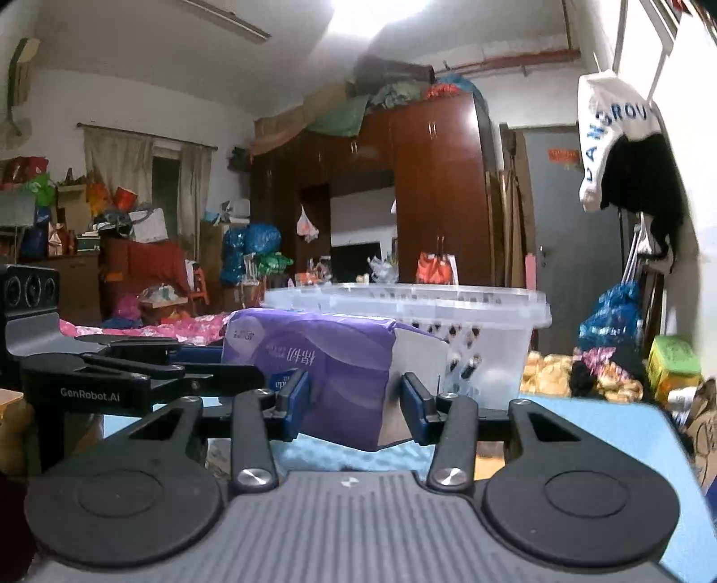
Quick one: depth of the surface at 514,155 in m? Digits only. 2.52
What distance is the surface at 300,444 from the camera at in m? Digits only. 0.28
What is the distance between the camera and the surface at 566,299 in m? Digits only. 2.24
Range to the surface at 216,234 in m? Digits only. 3.53
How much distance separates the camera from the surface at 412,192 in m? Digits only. 2.61
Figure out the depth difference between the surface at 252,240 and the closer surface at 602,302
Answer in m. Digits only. 1.94
